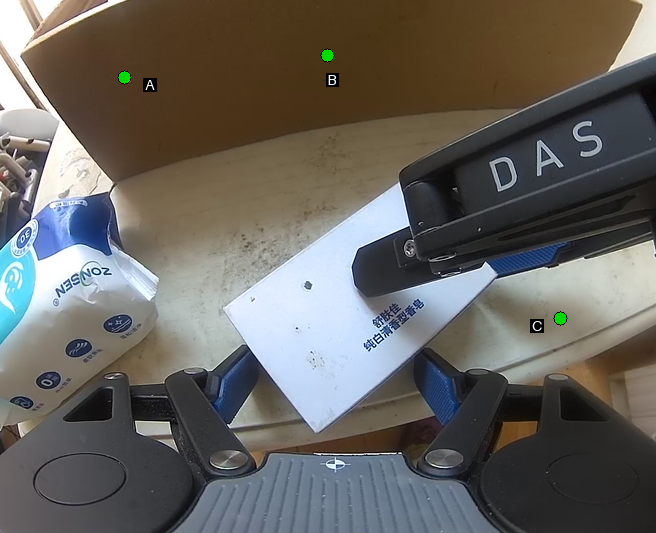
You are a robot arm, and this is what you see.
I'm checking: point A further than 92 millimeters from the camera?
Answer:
yes
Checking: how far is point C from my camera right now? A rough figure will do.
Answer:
Roughly 160 millimeters.
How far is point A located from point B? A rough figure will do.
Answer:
~97 millimeters
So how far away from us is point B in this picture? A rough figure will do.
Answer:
154 millimeters, roughly.
